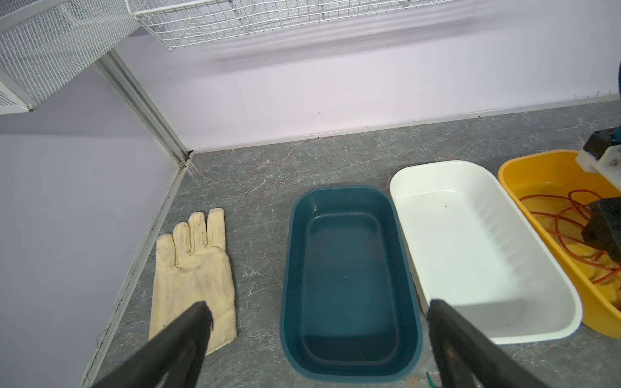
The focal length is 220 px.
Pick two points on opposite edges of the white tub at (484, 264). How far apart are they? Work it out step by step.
Physical size ≈ 16.8 cm
Opposite edges: (412, 271), (539, 238)
Size in the image = √((539 - 412)² + (271 - 238)²) = 131 px
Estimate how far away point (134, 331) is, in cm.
35.1
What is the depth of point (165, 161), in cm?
56.8
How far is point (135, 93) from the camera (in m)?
0.484
